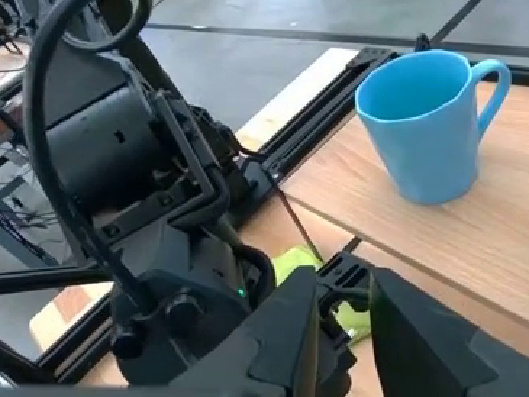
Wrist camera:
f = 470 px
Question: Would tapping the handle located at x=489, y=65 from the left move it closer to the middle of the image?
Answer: no

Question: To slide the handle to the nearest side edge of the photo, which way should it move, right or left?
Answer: right

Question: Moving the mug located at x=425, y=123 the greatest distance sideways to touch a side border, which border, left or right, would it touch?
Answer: left

